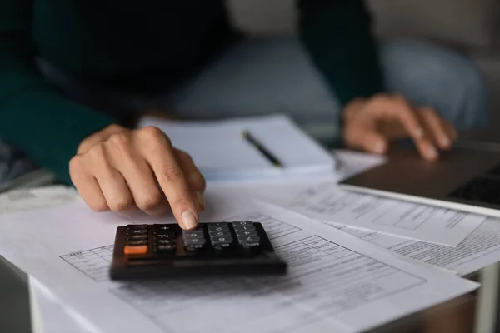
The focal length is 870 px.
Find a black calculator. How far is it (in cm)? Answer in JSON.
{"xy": [193, 250], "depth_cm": 60.7}
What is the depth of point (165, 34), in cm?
125.3
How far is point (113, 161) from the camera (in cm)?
70.6
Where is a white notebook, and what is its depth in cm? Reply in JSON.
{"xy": [243, 153], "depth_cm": 91.5}
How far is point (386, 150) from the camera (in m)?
0.970
